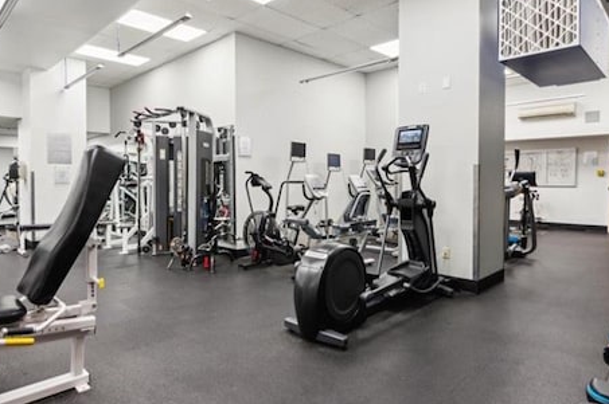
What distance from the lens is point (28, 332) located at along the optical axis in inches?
75.3

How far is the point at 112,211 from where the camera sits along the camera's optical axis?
8052mm

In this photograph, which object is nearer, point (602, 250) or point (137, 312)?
point (137, 312)

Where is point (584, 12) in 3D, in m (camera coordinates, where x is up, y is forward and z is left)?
(1.58, 3.59, -2.29)

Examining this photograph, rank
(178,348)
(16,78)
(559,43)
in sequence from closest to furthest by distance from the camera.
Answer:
1. (178,348)
2. (559,43)
3. (16,78)

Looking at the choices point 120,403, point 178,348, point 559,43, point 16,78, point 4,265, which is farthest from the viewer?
point 16,78

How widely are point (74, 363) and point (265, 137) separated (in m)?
5.46

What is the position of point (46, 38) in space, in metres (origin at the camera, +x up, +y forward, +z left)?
(2.30, 5.21, 3.62)

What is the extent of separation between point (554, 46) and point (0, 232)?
9.72 metres

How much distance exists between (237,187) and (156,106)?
127 inches

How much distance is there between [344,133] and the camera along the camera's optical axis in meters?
9.06

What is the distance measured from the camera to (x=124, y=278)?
16.2ft

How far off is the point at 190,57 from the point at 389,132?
454 centimetres

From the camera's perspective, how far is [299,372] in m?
2.65

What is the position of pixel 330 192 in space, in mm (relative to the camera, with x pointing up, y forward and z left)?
(212, 8740, -498)

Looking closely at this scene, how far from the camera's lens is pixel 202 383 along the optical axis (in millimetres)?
2453

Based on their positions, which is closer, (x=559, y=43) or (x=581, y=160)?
(x=559, y=43)

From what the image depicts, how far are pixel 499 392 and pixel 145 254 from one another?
18.3ft

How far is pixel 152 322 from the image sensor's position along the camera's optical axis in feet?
11.3

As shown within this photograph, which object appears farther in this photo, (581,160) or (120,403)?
(581,160)

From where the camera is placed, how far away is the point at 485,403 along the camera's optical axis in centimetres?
242

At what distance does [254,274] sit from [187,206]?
152cm

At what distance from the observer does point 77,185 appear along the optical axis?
203 cm
